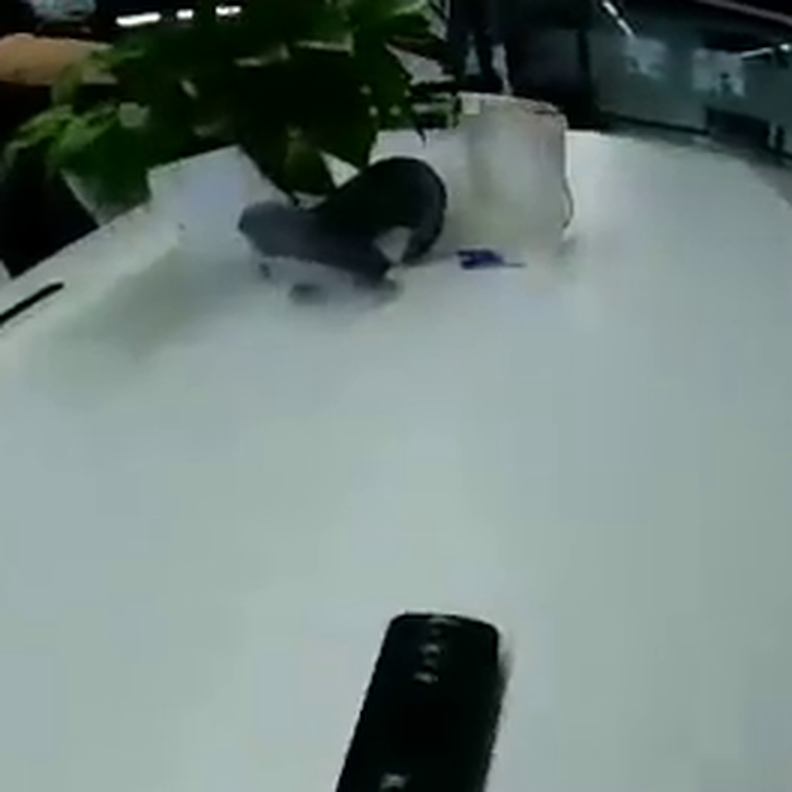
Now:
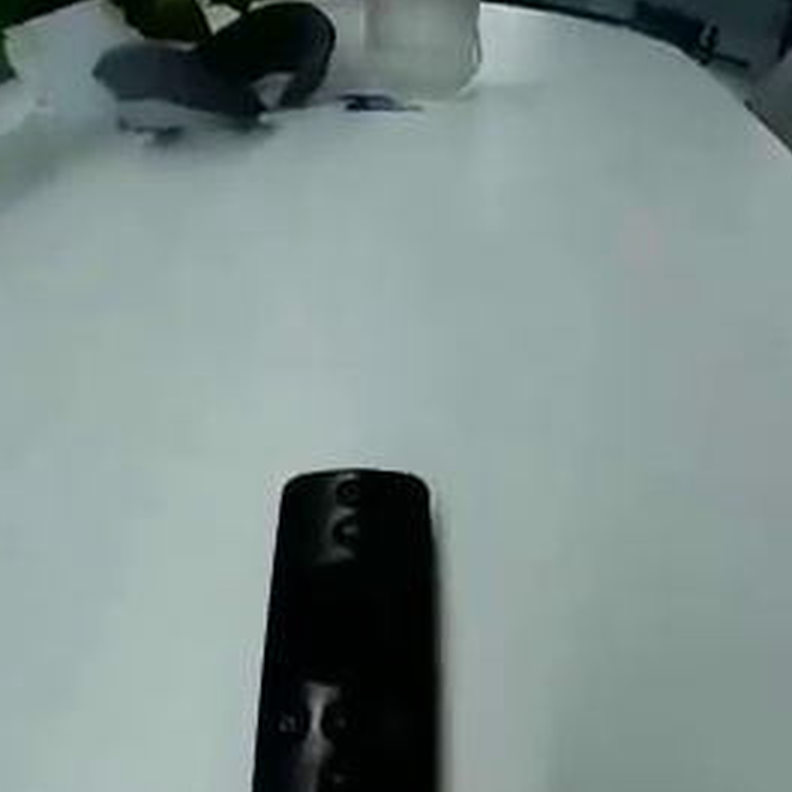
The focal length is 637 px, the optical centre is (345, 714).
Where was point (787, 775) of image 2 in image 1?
out of view
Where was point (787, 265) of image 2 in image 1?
out of view
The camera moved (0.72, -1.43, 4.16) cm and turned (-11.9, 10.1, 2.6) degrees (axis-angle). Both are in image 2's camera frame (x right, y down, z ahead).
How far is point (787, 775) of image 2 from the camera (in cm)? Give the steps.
In image 1: out of view, so can't triangulate
Estimated depth: about 13.8 cm
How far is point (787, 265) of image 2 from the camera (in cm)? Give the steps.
In image 1: out of view, so can't triangulate
Estimated depth: about 21.7 cm
